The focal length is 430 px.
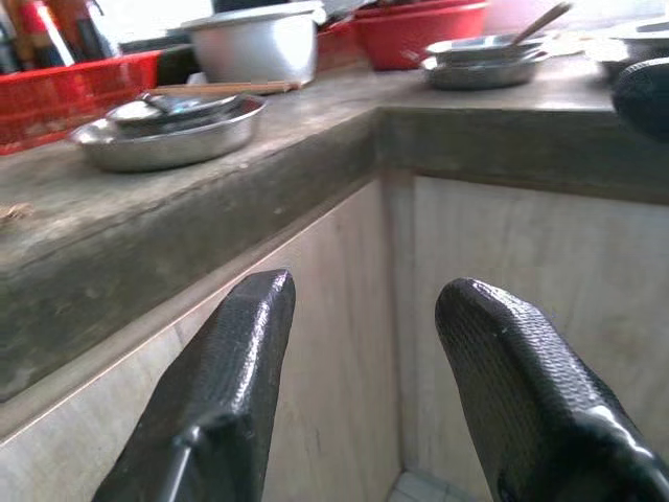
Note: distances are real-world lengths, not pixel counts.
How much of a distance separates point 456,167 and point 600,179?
0.145 metres

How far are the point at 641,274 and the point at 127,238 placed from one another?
50.2cm

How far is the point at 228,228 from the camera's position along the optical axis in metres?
0.369

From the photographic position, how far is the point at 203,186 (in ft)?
1.113

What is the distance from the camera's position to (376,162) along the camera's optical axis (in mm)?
545

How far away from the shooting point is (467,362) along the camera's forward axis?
0.083m

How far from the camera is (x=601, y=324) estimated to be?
51.1 centimetres

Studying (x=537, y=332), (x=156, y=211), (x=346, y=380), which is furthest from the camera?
(x=346, y=380)

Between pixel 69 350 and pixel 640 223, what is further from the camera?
pixel 640 223

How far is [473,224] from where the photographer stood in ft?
1.766

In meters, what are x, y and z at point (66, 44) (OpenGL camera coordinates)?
(-0.367, 0.281, -0.574)

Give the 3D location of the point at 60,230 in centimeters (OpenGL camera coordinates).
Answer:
(-17.9, 1.4, -27.4)

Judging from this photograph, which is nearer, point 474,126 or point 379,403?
point 474,126

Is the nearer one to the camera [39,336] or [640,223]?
[39,336]

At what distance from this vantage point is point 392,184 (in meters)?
0.569

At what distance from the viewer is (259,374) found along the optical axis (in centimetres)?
6.5

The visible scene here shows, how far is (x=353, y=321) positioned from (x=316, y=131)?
27.5 centimetres

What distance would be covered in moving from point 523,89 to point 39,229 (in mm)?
501

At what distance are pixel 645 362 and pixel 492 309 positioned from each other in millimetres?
556

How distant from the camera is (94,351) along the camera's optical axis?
29.6 cm

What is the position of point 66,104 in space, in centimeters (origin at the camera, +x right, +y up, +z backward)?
(-35.6, 19.5, -55.7)

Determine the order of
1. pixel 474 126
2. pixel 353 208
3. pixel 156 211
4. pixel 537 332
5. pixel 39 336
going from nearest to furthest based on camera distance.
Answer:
1. pixel 537 332
2. pixel 39 336
3. pixel 156 211
4. pixel 474 126
5. pixel 353 208

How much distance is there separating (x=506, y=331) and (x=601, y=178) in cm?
42.3
